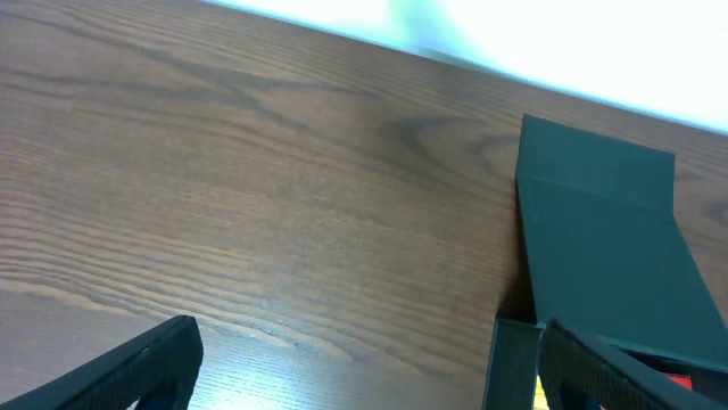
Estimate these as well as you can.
Camera-to-spot at pixel (366,95) range? Report lengths in cm. Round it. Say it as you would aloud.
forty-three centimetres
Find the depth of the spot at pixel (625,208). Report lengths in cm. Round it. Say it as you would aloud.
forty-three centimetres
How far away does the spot at pixel (236,167) sit from the point where this was shot? Report lengths in cm. Round it. Say it as you would aloud.
forty centimetres
how far away is the spot at pixel (337,253) from the camera in this shot
Report lengths in cm. Round it. Say it as you would aloud.
thirty-nine centimetres
the depth at the spot at pixel (89,147)? Report lengths in cm. Round it. Say it as you would aloud.
thirty-eight centimetres
how far away is the spot at pixel (704,302) from the camera in this shot
Report lengths in cm. Round it. Say it as you would aloud.
thirty-seven centimetres
Camera-to-spot at pixel (132,306) range? Report lengths in cm. Round it. Say it as you would aloud.
thirty-six centimetres
